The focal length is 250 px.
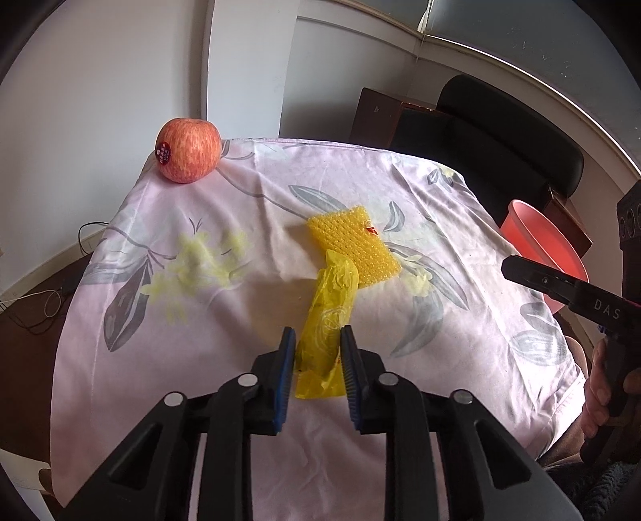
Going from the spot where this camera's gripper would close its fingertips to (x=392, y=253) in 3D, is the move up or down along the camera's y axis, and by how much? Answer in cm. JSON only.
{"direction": "up", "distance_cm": 5.3}

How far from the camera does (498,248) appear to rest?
271 mm

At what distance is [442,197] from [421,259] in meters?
0.155

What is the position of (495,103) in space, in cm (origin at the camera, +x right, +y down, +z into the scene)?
(82.4, -78.4, 72.1)

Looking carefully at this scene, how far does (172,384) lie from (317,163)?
303mm

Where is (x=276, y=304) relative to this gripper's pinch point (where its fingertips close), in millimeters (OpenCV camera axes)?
(-29, -12, 39)

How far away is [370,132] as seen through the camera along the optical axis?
0.778 m

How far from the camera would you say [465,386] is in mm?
147

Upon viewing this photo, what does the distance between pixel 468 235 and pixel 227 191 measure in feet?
0.990

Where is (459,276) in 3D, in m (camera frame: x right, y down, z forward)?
(0.145, 0.005, 0.226)

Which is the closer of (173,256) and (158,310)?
(158,310)

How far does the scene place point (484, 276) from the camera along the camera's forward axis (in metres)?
0.235

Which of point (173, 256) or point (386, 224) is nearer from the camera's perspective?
point (173, 256)

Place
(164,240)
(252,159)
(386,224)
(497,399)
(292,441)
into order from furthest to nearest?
(252,159)
(386,224)
(164,240)
(497,399)
(292,441)

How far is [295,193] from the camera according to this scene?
0.260 metres

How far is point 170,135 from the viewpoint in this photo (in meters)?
0.196

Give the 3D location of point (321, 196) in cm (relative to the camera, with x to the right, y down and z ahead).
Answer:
(0.3, -8.4, 26.5)

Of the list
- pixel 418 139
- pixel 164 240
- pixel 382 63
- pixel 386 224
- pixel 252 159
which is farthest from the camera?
pixel 382 63

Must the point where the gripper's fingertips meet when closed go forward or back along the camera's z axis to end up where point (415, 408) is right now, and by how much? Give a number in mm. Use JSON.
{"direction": "back", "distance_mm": 73}

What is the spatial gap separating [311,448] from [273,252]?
148 mm

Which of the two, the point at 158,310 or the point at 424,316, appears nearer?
the point at 158,310

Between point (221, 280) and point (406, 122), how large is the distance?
0.843 meters

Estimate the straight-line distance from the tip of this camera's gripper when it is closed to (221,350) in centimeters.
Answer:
6.2

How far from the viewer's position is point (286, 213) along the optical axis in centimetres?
23.5

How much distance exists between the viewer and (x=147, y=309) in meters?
0.144

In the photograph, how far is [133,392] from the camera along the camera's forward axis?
0.104m

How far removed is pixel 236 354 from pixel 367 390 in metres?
0.096
